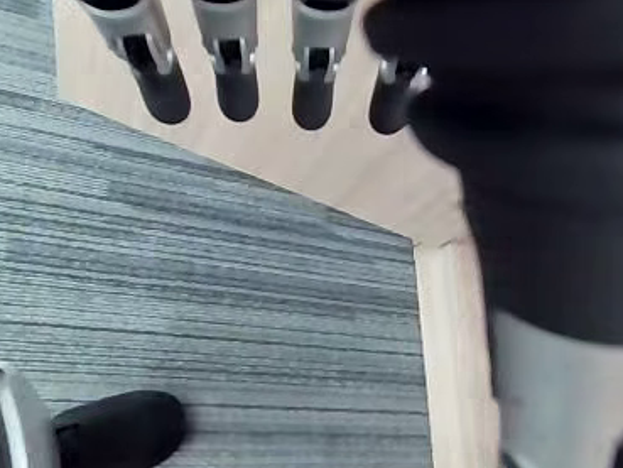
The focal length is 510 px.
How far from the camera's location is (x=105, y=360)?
46.0 centimetres

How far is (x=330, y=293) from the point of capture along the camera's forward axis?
0.57m

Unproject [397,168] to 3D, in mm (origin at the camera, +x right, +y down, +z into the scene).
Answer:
(78, -61, 462)

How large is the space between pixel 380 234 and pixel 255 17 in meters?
0.51

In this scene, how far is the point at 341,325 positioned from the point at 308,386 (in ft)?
0.25

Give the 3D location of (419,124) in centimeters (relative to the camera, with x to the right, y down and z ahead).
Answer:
(1.2, -1.2, 5.5)

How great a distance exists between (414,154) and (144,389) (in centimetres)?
32.0

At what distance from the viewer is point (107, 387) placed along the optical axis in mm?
454

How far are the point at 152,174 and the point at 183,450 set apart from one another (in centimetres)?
27.6

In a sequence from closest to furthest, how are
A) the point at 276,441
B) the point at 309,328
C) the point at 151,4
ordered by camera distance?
1. the point at 151,4
2. the point at 276,441
3. the point at 309,328

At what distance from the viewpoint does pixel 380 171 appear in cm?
47.3

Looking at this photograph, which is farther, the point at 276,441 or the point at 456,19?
the point at 276,441

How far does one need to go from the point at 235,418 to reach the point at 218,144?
0.854 feet

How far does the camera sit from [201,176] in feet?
1.85

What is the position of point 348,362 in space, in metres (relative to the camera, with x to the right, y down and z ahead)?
(0.039, 0.137, 0.549)

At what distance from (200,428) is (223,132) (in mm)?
272

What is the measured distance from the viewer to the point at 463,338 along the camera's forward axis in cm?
54.9

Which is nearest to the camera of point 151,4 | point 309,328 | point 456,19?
point 456,19

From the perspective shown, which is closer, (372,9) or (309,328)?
(372,9)

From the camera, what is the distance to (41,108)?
52.6cm

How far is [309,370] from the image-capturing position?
0.53 metres

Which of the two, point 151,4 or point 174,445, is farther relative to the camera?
point 174,445

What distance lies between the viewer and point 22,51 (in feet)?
1.78
